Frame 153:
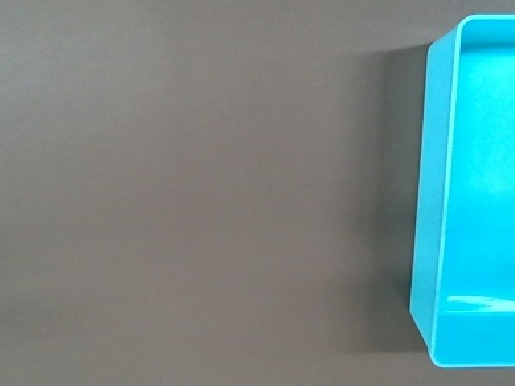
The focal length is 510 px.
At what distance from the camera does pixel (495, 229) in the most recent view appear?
Looks like 0.508 metres.
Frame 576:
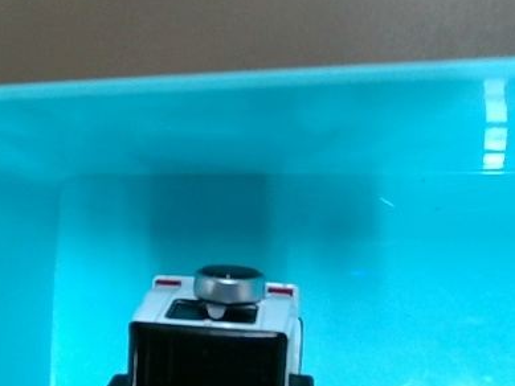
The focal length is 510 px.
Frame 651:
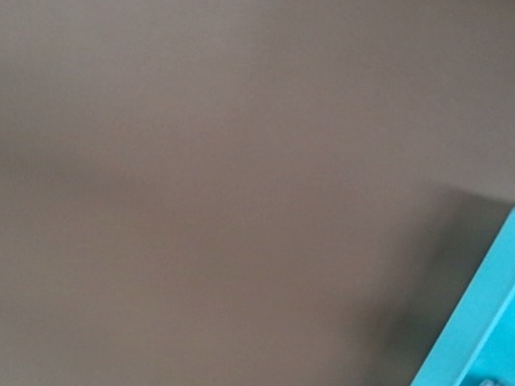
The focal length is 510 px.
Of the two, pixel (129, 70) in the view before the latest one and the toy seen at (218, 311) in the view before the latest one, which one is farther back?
Pixel (129, 70) in the view before the latest one.
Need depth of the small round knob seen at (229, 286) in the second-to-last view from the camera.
That's 0.149 metres.
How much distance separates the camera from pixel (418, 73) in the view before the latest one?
Around 0.140 metres.
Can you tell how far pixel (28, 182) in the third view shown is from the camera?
It's roughly 0.483 metres from the lens.
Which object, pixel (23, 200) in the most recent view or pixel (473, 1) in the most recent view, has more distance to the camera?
That's pixel (23, 200) in the most recent view.
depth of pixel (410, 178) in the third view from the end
It's roughly 0.499 metres from the lens.
